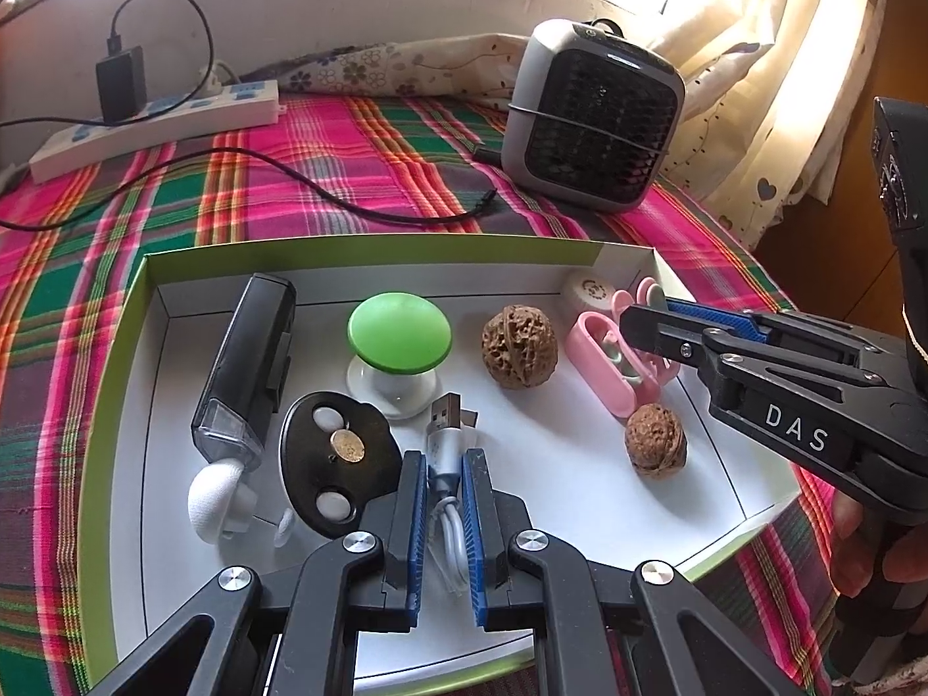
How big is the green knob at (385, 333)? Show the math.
Physical size ≈ 3.3 cm
Endpoints: (348, 333), (451, 333)
Apparent size = 451 - 348 = 103 px
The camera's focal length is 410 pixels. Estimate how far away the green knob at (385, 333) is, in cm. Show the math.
Distance from the camera = focal length * physical size / apparent size = 410 * 3.3 / 103 = 13.1 cm
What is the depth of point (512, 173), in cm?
26.4
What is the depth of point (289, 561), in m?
0.103
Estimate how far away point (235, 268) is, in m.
0.138
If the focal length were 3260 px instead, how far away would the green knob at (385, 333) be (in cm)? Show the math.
Distance from the camera = focal length * physical size / apparent size = 3260 * 3.3 / 103 = 104.4 cm
